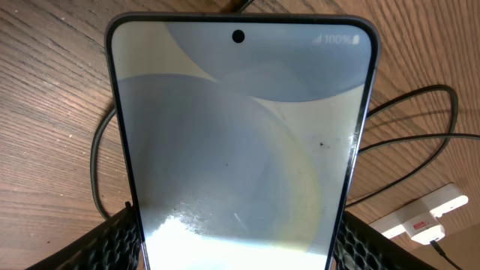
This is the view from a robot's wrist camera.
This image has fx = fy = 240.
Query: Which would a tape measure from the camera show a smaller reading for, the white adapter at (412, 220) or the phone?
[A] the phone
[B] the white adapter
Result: A
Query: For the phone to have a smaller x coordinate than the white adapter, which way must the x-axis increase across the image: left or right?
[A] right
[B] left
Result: A
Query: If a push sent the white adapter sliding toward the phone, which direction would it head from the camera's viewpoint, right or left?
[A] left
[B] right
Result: A
